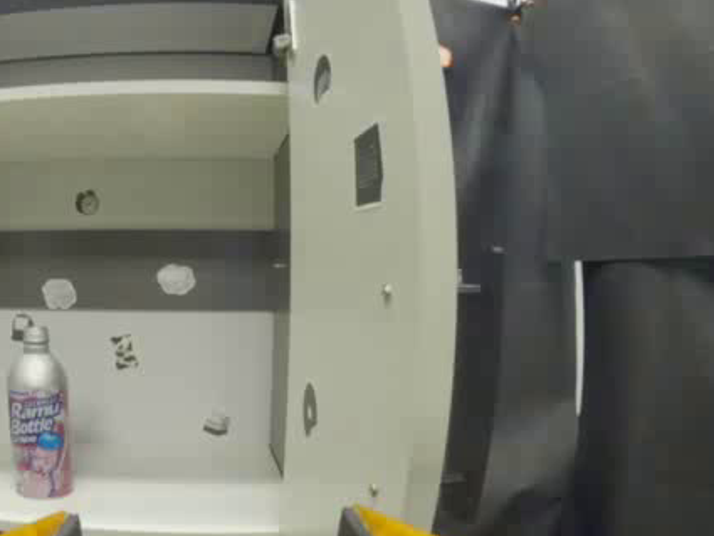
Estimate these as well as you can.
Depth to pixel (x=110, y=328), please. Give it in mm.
632 millimetres
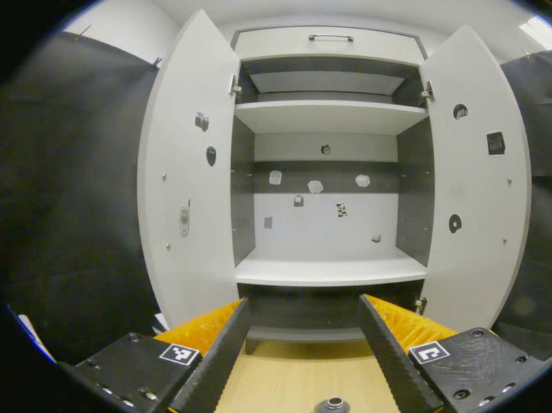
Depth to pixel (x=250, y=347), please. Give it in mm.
517 millimetres
